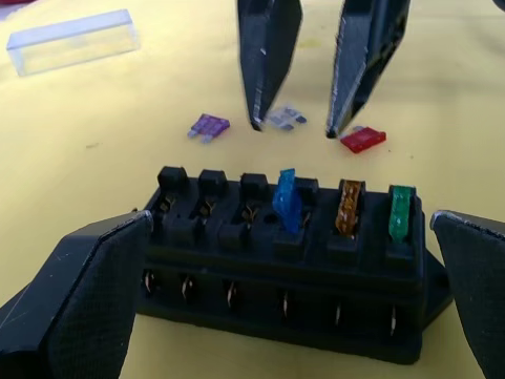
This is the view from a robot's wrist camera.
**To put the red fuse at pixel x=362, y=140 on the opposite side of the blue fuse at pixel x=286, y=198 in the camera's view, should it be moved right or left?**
Left

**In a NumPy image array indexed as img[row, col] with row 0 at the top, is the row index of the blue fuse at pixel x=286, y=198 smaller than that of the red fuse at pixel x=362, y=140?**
No

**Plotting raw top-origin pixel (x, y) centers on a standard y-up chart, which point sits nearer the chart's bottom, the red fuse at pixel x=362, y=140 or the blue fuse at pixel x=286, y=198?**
The red fuse

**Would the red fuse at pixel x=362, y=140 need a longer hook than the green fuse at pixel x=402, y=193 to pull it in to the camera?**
Yes

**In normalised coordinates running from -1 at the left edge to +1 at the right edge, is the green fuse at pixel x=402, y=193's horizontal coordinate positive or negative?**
Positive

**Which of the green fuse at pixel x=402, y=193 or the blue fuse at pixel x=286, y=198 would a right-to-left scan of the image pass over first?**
The green fuse

